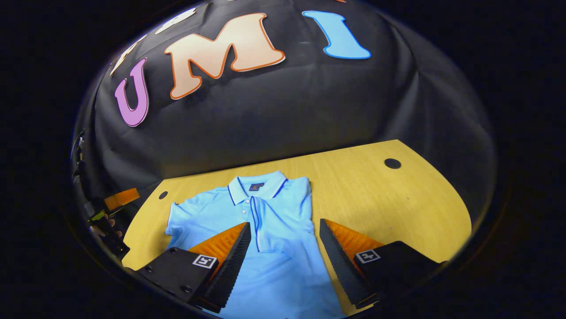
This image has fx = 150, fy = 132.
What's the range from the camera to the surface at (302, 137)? The camera is 43 centimetres from the surface at (302, 137).
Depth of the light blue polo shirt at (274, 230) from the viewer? 24 centimetres, roughly.
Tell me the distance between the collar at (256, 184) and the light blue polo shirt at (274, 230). My estimate is 18 centimetres.
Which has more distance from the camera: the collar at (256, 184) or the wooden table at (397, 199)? I'd go with the collar.
